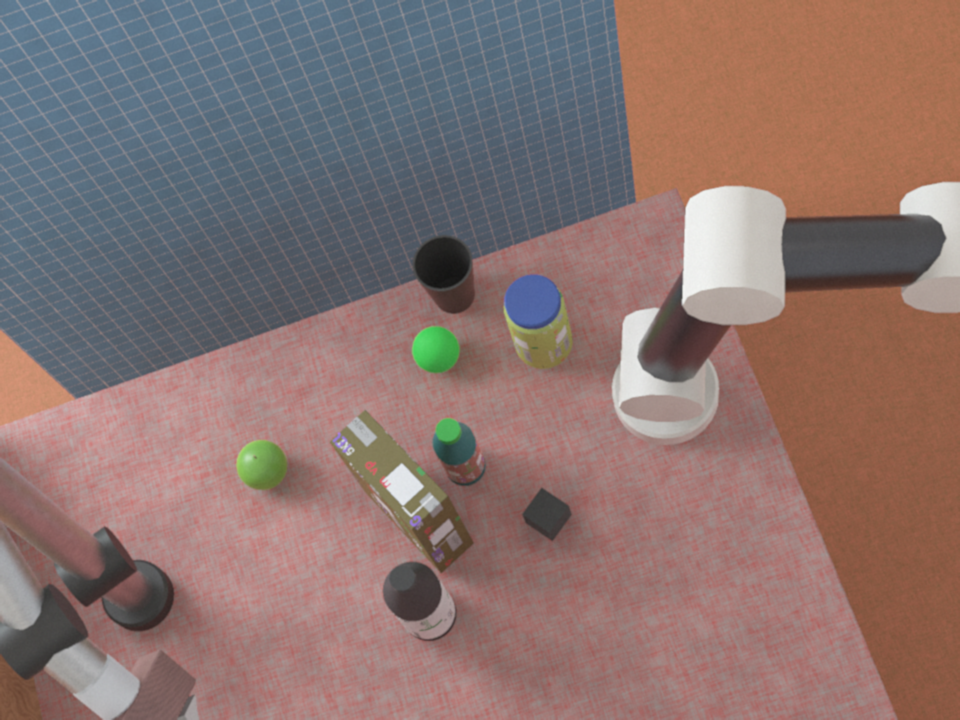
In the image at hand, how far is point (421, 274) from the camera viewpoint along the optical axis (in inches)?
86.69

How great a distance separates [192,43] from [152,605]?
71.6 centimetres

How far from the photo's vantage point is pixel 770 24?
3191 millimetres

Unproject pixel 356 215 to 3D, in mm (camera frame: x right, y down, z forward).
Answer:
(-196, -229, 2648)

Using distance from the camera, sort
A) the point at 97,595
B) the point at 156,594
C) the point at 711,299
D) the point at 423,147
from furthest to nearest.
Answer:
1. the point at 423,147
2. the point at 156,594
3. the point at 97,595
4. the point at 711,299

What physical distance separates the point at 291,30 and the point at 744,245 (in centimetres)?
75.2

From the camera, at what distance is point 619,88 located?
8.357 feet

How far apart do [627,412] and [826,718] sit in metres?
0.44

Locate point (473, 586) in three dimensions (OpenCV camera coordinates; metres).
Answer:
(-0.008, 0.287, 2.120)

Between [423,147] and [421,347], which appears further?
[423,147]

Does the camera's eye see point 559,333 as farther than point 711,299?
Yes

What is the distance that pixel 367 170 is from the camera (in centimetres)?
253.3

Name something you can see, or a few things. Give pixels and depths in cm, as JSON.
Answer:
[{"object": "ball", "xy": [435, 349], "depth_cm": 217.8}, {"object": "box", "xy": [403, 491], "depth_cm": 194.9}]

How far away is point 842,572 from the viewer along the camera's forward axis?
2.80 meters

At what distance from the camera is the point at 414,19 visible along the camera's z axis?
221.9 cm

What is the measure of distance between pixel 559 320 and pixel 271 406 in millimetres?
424

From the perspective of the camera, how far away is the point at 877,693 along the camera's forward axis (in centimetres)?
200.6

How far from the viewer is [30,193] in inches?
90.80
